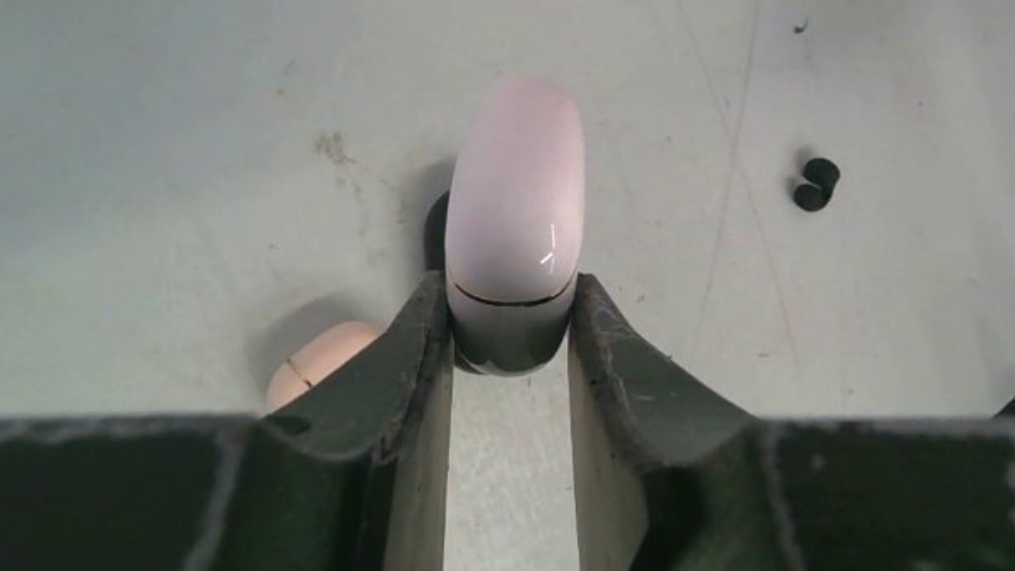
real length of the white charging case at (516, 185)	54 millimeters
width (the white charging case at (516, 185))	23 millimeters
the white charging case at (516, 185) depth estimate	120 millimeters
